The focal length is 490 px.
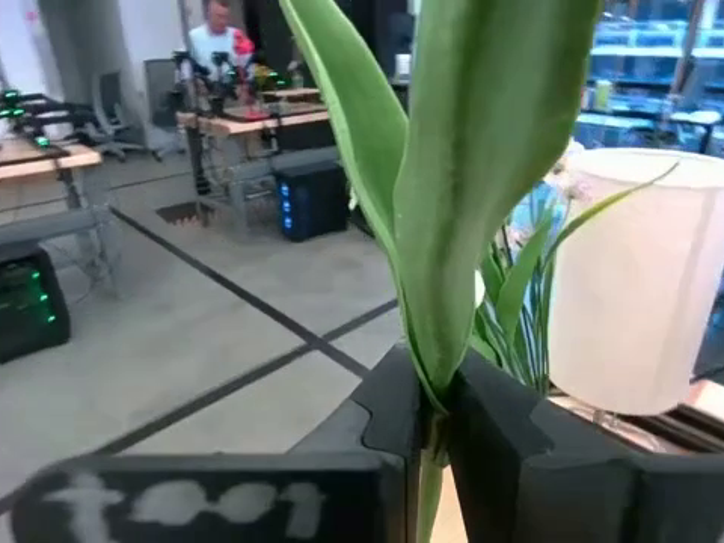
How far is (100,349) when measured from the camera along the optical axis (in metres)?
2.457

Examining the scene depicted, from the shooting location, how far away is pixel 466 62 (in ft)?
0.219

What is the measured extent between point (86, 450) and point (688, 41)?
4801 millimetres

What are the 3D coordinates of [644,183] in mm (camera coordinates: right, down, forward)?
(237, -74, 394)

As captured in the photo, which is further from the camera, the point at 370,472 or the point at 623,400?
the point at 623,400

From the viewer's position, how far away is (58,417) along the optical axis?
2.025 metres

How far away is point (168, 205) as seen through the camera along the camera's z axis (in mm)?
4395

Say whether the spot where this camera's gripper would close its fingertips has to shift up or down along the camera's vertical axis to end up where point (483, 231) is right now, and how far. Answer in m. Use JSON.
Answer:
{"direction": "up", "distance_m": 0.027}

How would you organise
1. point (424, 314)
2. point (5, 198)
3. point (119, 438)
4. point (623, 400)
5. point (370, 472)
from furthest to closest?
1. point (5, 198)
2. point (119, 438)
3. point (623, 400)
4. point (424, 314)
5. point (370, 472)

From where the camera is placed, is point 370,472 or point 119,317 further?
point 119,317

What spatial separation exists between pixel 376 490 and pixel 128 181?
18.551 feet

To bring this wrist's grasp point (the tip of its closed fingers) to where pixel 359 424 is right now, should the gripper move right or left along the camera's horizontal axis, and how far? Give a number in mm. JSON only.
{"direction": "left", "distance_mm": 17}

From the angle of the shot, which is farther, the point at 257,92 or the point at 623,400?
the point at 257,92

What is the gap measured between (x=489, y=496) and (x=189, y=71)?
397.8 centimetres

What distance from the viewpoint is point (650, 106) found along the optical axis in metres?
3.754

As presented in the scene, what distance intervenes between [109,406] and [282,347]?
0.771 metres

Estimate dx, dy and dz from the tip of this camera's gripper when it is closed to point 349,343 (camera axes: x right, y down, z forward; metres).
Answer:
(-0.076, 0.335, 2.324)

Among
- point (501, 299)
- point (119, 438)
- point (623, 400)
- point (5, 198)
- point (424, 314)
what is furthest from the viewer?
point (5, 198)

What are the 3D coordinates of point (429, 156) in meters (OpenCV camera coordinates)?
(0.010, -0.018, 0.074)

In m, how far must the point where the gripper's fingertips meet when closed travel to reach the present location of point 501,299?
0.229

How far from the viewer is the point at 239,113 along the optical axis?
3372 mm

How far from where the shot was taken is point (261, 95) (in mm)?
3521

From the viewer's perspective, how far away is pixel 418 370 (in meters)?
0.086

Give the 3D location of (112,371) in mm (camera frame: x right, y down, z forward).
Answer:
(-1139, 460, 2291)

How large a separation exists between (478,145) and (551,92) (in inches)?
0.51

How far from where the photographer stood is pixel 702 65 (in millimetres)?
3670

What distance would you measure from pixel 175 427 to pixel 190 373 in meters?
0.345
